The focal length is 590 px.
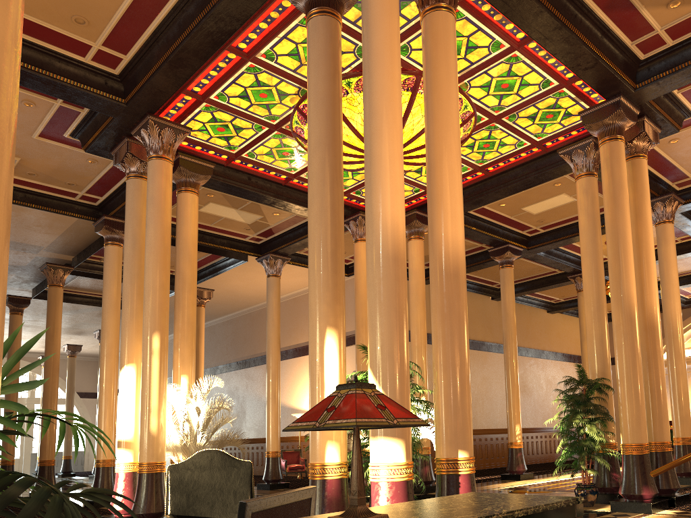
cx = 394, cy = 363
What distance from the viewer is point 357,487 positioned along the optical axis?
1741 mm

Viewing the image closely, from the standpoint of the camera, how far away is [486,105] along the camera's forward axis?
9.09 m

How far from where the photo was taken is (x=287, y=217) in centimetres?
1333

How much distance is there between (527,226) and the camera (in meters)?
14.5

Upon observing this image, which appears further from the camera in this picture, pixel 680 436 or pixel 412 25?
pixel 680 436

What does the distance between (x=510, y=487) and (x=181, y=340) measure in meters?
7.29

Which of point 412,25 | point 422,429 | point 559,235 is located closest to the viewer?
point 412,25

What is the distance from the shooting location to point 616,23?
24.3 ft

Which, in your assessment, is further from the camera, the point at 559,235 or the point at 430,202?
the point at 559,235

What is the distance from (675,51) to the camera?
7898 millimetres

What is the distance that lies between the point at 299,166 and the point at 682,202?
7.97 metres

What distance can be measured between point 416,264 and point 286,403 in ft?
31.1

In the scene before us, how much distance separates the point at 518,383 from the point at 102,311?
960 cm

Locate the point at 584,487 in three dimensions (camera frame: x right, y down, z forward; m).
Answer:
(2.86, 1.83, 8.64)

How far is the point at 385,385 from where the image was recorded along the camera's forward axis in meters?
4.78

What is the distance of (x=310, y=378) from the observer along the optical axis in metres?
5.47

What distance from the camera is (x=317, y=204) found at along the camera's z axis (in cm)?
560

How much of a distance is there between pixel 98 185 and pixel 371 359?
9.19 meters

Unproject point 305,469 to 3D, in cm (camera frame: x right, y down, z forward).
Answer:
(-250, 311, 1729)

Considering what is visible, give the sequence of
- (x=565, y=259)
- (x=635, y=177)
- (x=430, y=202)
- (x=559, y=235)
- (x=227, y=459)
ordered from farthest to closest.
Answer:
(x=565, y=259)
(x=559, y=235)
(x=635, y=177)
(x=430, y=202)
(x=227, y=459)

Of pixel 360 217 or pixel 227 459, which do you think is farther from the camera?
pixel 360 217

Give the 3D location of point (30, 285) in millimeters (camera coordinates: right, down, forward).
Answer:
(-11375, -2442, 18396)

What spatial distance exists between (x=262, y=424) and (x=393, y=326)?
17.2 m
